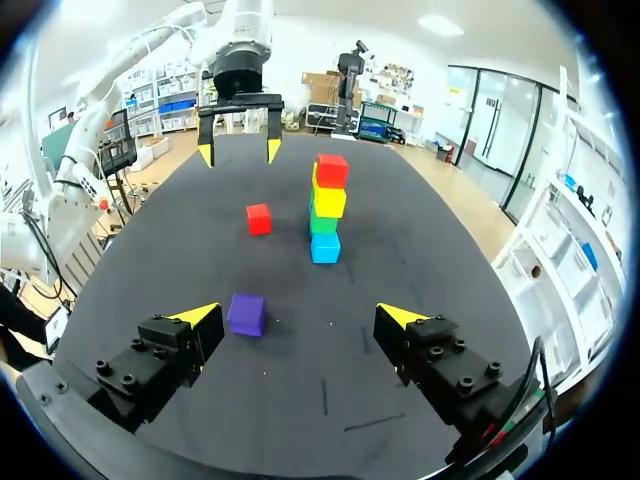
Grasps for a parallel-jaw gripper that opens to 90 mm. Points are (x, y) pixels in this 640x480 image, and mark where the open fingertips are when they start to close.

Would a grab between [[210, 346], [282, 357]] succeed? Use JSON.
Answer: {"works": false, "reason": "misses"}

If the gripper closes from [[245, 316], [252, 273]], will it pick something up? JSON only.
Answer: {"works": false, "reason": "finger_hits_object"}

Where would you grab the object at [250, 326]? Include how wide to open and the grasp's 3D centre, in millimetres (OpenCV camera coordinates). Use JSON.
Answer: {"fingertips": [[225, 316], [276, 324]], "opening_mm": 52, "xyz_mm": [-55, 87, 191]}

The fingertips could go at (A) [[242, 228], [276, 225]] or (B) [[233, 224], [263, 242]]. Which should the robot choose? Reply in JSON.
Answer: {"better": "A", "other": "slips"}

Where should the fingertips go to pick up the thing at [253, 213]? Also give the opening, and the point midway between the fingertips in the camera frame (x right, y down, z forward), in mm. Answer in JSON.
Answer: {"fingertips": [[241, 226], [275, 221]], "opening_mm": 52, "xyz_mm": [-69, -12, 304]}

